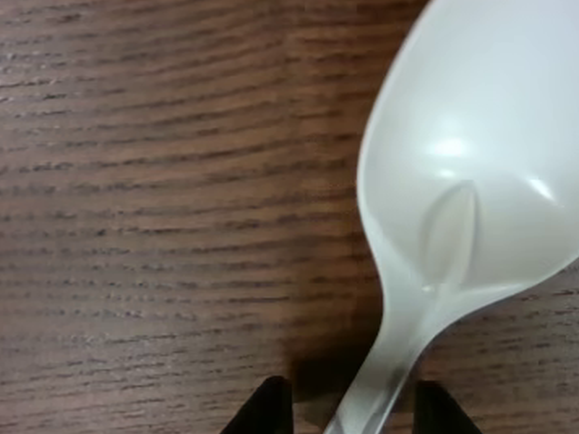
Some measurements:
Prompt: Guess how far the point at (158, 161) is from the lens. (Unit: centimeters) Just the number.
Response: 8.7

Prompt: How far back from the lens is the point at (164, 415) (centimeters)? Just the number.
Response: 10.7

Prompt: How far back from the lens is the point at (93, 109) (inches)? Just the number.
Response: 3.3

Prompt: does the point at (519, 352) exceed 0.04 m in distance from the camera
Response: yes

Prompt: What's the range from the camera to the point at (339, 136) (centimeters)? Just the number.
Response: 8.1

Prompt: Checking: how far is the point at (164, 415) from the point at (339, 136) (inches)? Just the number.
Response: 2.6

